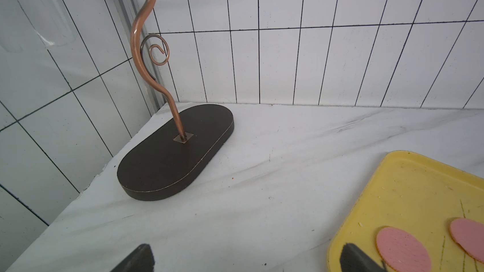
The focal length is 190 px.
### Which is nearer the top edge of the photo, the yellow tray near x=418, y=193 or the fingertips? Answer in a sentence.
The yellow tray near x=418, y=193 is nearer the top of the photo than the fingertips.

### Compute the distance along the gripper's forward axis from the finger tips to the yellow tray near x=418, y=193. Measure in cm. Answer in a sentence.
Along the gripper's pointing direction, the yellow tray near x=418, y=193 lies ahead of the fingertips by 11 cm.

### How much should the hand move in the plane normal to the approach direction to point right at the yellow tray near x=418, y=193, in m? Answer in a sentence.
To center the yellow tray near x=418, y=193 on the tool axis, the gripper moves 0.21 m to the right and 0.06 m down.

